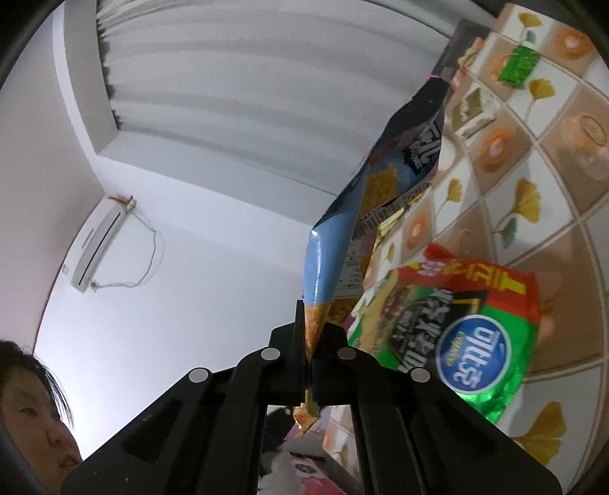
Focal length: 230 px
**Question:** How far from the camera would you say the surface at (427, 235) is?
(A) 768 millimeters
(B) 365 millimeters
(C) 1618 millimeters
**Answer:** B

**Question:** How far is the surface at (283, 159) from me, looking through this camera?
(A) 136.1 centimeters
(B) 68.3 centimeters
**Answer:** A

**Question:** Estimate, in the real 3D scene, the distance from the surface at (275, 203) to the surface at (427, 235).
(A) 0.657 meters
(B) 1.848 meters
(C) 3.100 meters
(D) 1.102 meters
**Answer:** D

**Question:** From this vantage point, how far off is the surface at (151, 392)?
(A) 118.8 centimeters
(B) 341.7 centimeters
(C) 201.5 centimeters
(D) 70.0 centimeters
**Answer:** A

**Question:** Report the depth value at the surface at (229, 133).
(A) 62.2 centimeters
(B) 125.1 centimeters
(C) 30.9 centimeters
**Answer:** B

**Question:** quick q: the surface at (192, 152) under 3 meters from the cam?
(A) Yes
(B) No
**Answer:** A

